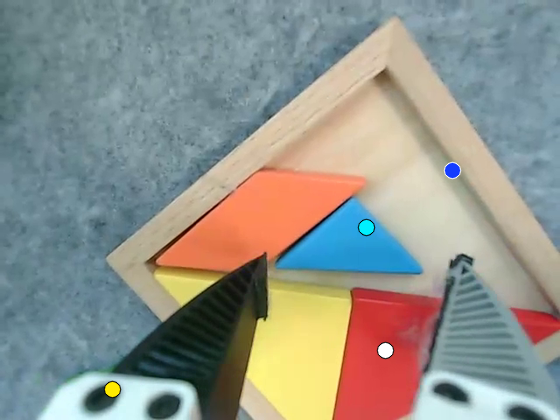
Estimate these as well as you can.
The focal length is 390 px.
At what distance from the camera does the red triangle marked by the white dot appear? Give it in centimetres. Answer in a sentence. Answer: Along the camera's viewing axis, the red triangle marked by the white dot is 13.5 centimeters out.
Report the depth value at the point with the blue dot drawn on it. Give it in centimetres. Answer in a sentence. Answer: Along the camera's viewing axis, the point with the blue dot drawn on it is 12.5 centimeters out.
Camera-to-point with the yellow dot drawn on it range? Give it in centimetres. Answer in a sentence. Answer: The distance between the camera and the point with the yellow dot drawn on it comes out to 7.4 centimeters.
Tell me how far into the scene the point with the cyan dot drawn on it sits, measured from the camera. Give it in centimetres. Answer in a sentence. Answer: In camera coordinates, the point with the cyan dot drawn on it has a depth of 12.5 centimeters.
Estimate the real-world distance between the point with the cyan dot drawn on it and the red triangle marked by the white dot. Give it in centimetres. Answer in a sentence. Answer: Between the point with the cyan dot drawn on it and the red triangle marked by the white dot, the distance is 4.4 centimeters.
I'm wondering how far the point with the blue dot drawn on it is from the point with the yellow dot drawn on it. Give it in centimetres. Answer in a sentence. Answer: Going straight from the point with the yellow dot drawn on it to the point with the blue dot drawn on it covers 11.0 centimeters.
